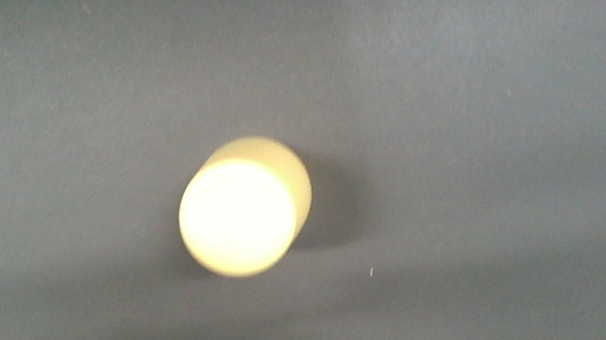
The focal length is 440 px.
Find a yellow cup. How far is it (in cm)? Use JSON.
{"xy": [244, 208], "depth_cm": 20.9}
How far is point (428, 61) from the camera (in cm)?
27.2
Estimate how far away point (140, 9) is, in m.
0.272
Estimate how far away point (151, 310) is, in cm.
31.0
